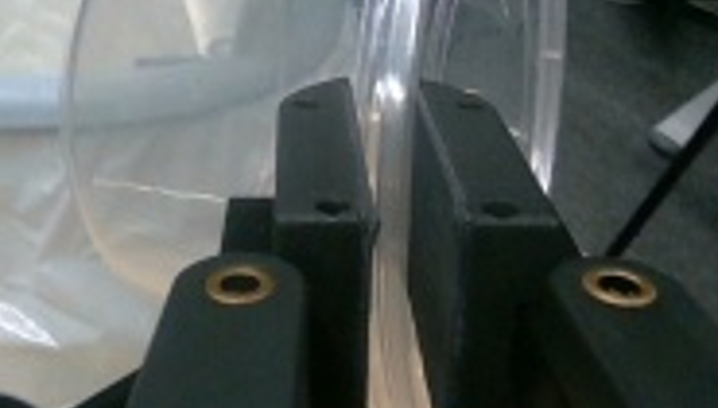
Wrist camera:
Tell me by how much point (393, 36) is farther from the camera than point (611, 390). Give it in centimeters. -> 4.0cm
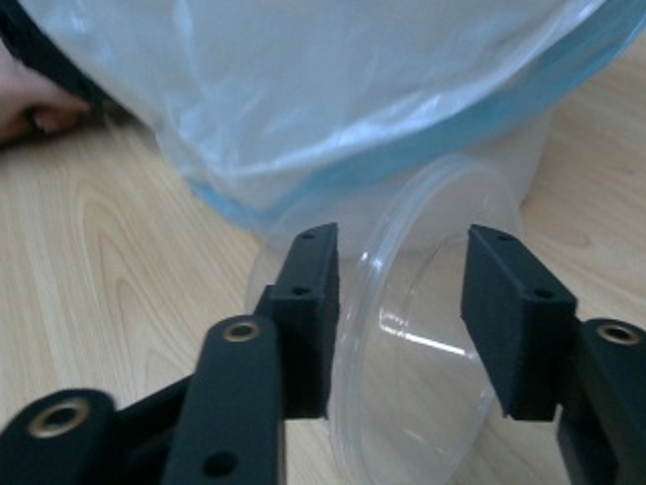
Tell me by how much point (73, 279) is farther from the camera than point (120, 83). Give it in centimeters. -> 13.2cm
